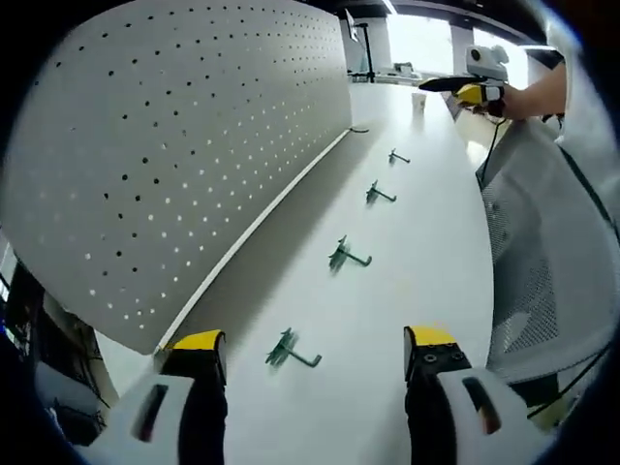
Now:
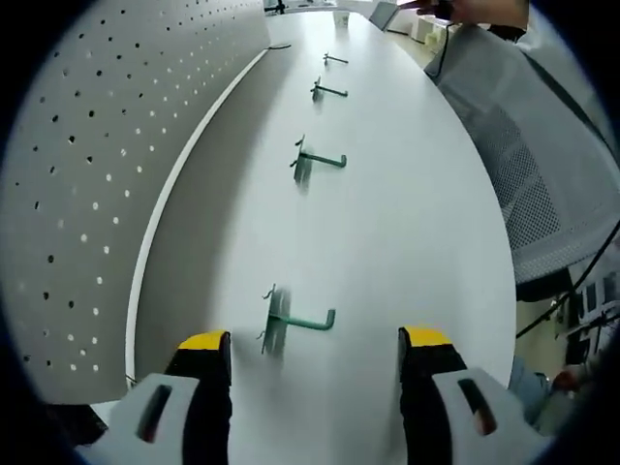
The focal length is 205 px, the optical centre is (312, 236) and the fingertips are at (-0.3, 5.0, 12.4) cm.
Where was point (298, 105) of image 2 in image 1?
[354, 203]
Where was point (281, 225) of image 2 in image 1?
[310, 294]
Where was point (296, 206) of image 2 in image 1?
[324, 285]
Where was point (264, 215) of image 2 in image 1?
[301, 284]
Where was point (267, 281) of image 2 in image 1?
[288, 324]
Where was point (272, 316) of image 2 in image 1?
[281, 345]
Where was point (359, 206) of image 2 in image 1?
[367, 297]
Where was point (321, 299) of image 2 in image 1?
[316, 347]
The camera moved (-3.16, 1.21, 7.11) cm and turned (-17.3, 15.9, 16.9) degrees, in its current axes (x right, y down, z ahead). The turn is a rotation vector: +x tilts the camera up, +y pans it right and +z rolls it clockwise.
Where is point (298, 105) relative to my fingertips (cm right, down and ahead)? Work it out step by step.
Match in image 1: (354, 203)
Lens distortion: too large to triangulate
Depth by eye ≈ 21.4 cm
Right of the camera ≈ -1.7 cm
Down from the camera ≈ -16.1 cm
Offset = (right, down, depth) - fingertips = (-1.7, -16.1, 21.4) - (-0.3, 5.0, 12.4) = (-1.4, -21.1, 9.0) cm
Between the fingers? no
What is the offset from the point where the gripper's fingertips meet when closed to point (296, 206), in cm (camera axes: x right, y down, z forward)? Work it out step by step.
Match in image 1: (324, 285)
Lens distortion: small
Without the rotation = (324, 285) rotated by (17.3, -15.9, -16.9) degrees = (272, 226)
Shift in x = 272 - 296 = -24 px
Pixels from centre = 272 - 312 = -40 px
Depth = (focal length * move right - pixels from centre * move ahead) / shift = (205 * (-3.16) - (-40) * 7.11) / (-24) = (-647.8 - (-284.4)) / (-24) = -363.4 / (-24) = 15.1 cm
Right of the camera = (x - centre x) * depth / focal length = (296 - 312) * 15.1 / 205 = -1.2 cm
Down from the camera = (y - centre y) * depth / focal length = (206 - 236) * 15.1 / 205 = -2.2 cm
Offset = (right, down, depth) - fingertips = (-1.2, -2.2, 15.1) - (-0.3, 5.0, 12.4) = (-0.9, -7.2, 2.7) cm
Between the fingers? no
